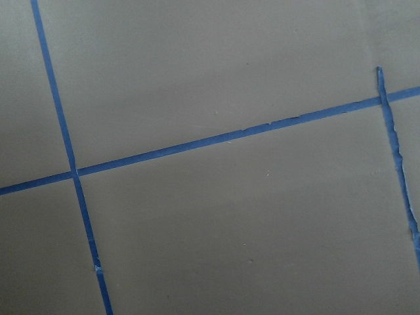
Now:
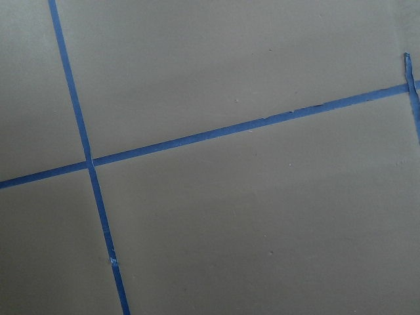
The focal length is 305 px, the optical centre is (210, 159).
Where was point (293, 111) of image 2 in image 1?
[270, 123]
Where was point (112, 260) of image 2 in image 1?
[97, 268]
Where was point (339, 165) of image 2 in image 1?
[315, 175]
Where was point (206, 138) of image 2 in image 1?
[187, 149]
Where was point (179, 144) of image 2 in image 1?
[161, 155]
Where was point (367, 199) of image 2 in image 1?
[342, 209]
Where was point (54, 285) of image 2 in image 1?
[41, 292]
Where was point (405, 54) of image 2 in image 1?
[377, 68]
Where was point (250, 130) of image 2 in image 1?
[229, 141]
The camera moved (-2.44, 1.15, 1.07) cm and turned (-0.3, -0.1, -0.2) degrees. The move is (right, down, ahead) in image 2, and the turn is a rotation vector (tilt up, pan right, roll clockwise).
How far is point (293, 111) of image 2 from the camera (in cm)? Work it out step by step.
In image 1: (270, 123)
Lens distortion: small
Corrected for the turn = (270, 123) rotated by (0.3, 0.1, 0.2) degrees = (271, 122)
Disparity in x = 271 - 293 = -22 px
Pixels from centre = 271 - 210 = 61 px
Depth = (focal length * move right - pixels from centre * move ahead) / disparity = (305 * (-2.44) - 61 * 1.07) / (-22) = (-744.2 - 65.27) / (-22) = -809.47 / (-22) = 36.8 cm
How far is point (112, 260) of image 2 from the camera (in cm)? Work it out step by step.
In image 1: (97, 268)
Lens distortion: small
Corrected for the turn = (97, 268) rotated by (0.3, 0.1, 0.2) degrees = (97, 266)
Disparity in x = 97 - 112 = -15 px
Pixels from centre = 97 - 210 = -113 px
Depth = (focal length * move right - pixels from centre * move ahead) / disparity = (305 * (-2.44) - (-113) * 1.07) / (-15) = (-744.2 - (-120.91)) / (-15) = -623.29 / (-15) = 41.6 cm
